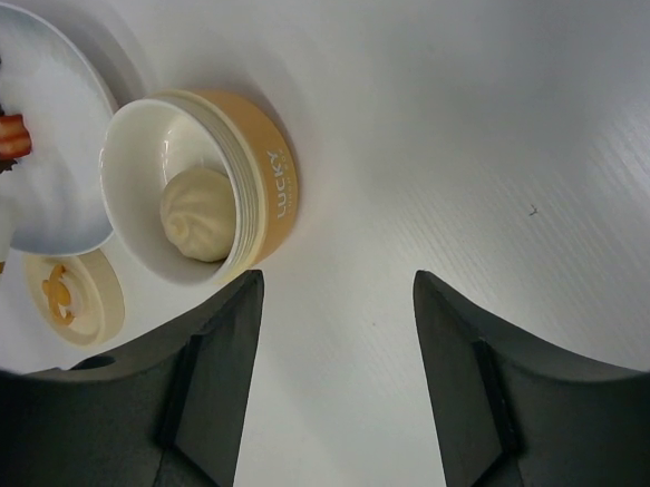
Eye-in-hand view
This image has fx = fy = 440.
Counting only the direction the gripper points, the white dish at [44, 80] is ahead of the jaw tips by 22.4 cm.
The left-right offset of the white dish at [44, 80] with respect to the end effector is 23.2 cm to the left.
